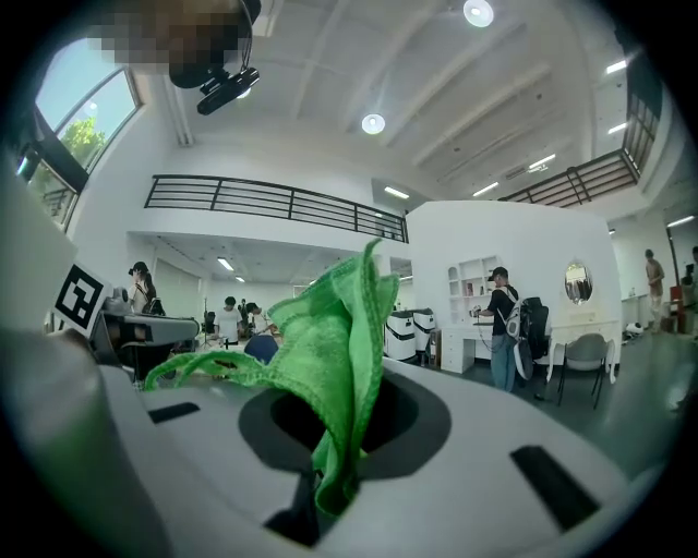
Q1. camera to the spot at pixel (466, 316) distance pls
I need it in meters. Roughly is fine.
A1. Approximately 2.40 m.

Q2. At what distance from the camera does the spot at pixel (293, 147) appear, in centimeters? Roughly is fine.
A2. Maybe 313 cm.

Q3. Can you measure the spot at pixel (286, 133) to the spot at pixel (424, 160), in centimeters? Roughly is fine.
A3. Around 423 cm, point to point.

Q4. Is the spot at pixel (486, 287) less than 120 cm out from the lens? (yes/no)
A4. No

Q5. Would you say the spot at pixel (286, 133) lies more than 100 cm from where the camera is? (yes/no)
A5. Yes

